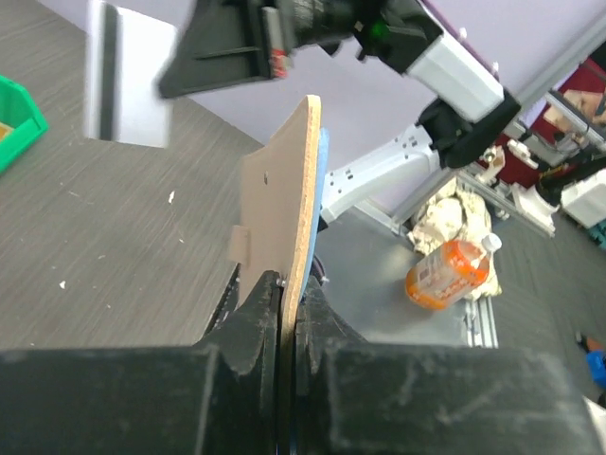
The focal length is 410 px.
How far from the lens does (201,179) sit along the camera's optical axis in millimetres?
751

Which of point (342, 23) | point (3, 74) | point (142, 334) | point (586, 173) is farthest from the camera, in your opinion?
point (586, 173)

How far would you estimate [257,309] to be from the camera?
10.3 centimetres

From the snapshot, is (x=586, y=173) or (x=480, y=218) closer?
(x=480, y=218)

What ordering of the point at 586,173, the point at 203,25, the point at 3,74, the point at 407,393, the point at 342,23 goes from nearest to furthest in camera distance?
the point at 407,393 < the point at 203,25 < the point at 342,23 < the point at 3,74 < the point at 586,173

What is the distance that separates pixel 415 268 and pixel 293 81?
1.500 feet

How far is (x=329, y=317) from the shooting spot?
3.90 inches

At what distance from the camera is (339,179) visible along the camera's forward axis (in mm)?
613

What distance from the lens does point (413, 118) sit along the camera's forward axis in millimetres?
837

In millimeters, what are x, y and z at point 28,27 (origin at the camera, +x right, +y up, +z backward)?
(-520, 380, -757)

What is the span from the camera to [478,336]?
35.11 inches

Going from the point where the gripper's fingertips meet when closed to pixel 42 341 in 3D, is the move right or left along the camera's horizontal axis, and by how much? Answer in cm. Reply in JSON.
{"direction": "left", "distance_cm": 29.5}

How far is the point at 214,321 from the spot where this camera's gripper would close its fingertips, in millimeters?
473

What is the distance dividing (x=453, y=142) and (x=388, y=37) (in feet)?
0.80

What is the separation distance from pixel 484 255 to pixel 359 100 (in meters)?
0.39

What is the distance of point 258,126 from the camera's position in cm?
90.9

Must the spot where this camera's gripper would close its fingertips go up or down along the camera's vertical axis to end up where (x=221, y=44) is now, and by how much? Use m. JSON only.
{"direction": "up", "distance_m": 0.152}

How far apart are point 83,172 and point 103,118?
1.390 ft

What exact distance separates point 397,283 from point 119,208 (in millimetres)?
554

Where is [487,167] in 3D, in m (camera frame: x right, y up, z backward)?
(0.616, 0.201, -1.382)

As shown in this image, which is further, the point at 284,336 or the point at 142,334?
the point at 142,334

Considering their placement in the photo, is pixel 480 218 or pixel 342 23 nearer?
pixel 342 23

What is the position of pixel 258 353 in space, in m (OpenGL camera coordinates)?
(-0.008, -0.023, -0.076)

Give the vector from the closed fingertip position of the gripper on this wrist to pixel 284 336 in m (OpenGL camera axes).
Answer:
(0.002, -0.007, 0.051)

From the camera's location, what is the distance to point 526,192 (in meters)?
1.40

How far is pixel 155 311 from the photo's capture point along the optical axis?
0.55 m

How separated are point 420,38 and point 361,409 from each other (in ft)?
1.35
